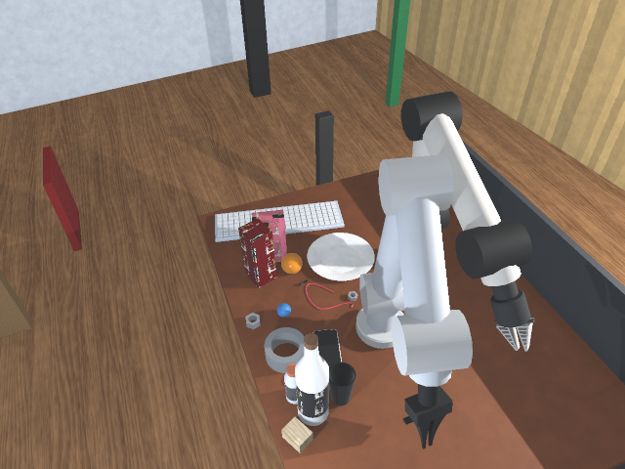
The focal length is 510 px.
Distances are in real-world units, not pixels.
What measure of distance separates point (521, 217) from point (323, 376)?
794 mm

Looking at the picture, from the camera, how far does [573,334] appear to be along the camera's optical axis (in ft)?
4.611

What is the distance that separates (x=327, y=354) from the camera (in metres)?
1.362

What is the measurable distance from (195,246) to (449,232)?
1562 mm

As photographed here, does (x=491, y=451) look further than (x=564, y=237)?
No

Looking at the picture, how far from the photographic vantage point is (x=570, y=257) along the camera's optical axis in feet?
4.439

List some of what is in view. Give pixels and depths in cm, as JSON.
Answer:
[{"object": "block", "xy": [297, 435], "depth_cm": 117.3}, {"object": "keyboard", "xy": [293, 219], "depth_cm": 174.6}, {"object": "plate", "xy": [341, 256], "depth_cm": 163.1}, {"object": "bottle", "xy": [312, 384], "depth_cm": 109.8}]

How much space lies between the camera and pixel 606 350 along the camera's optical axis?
51.92 inches

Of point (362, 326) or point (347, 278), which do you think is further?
point (347, 278)

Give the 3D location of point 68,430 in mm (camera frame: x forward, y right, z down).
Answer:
(2057, -982, 789)

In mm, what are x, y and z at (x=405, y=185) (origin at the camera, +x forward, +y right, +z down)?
(913, 167, -88)

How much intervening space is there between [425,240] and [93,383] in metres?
1.848

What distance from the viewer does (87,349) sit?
2.338 m

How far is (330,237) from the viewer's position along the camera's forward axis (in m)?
1.681

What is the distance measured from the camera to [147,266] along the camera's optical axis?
2.713 metres

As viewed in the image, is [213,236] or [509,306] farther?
[213,236]

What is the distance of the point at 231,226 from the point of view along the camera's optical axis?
5.660ft

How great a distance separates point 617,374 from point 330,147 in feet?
5.672
